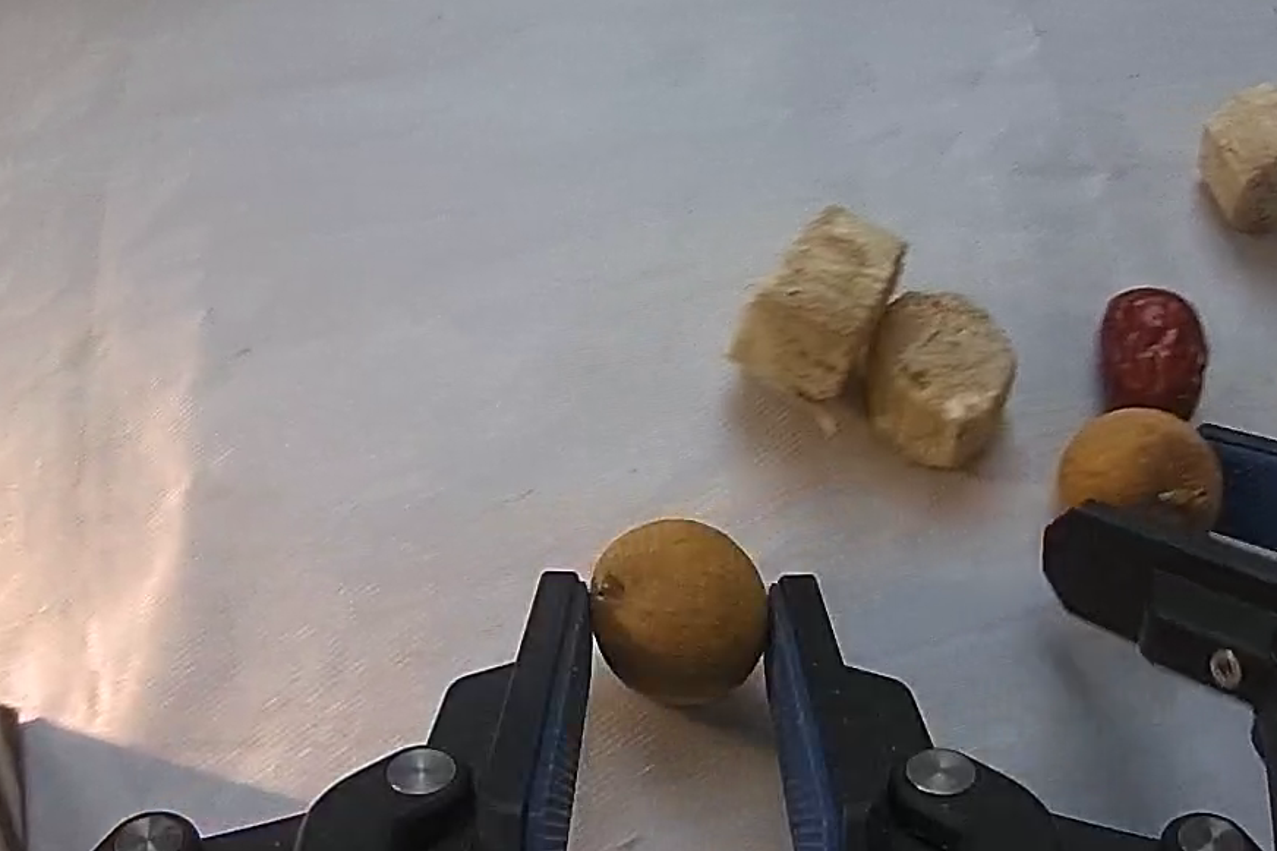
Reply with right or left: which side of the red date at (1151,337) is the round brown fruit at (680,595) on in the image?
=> left
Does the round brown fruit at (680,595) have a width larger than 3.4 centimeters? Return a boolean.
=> false
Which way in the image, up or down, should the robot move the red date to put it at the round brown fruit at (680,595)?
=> down
